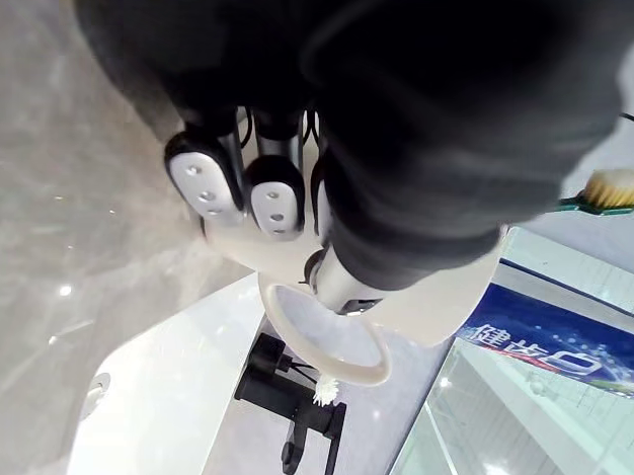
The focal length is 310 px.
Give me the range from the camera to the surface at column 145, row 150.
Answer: ~11.3 cm
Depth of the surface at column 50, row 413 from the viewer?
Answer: ~14.0 cm
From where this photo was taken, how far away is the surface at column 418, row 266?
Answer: ~6.7 cm
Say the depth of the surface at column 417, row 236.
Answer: ~6.0 cm
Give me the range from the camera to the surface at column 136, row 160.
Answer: ~11.2 cm
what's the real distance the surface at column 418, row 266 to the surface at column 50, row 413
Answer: ~17.6 cm
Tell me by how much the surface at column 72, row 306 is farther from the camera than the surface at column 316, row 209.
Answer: ~4.6 cm
